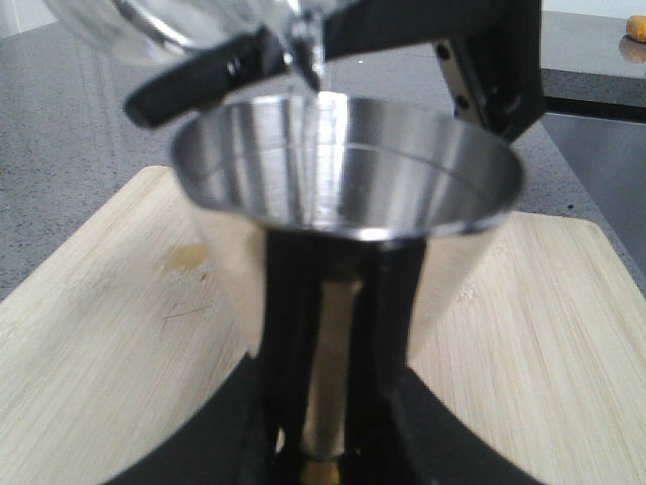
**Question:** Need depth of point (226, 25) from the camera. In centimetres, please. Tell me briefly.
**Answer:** It's 9.8cm away.

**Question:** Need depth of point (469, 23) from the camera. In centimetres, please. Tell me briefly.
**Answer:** It's 10.1cm away.

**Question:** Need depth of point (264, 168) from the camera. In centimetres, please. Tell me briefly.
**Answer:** It's 8.8cm away.

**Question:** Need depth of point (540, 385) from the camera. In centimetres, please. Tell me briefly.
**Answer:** It's 18.7cm away.

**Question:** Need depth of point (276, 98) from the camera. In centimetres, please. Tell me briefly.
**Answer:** It's 8.4cm away.

